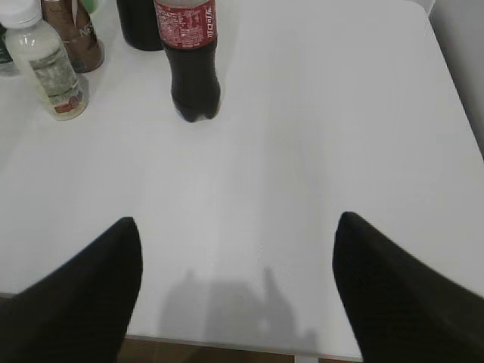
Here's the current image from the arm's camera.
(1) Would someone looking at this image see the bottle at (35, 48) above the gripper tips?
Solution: yes
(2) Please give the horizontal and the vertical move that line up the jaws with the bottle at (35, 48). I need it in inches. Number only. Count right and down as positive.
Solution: -7.8, -1.1
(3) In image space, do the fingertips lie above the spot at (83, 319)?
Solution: yes
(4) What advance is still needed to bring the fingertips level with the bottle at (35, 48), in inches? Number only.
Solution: 11.6
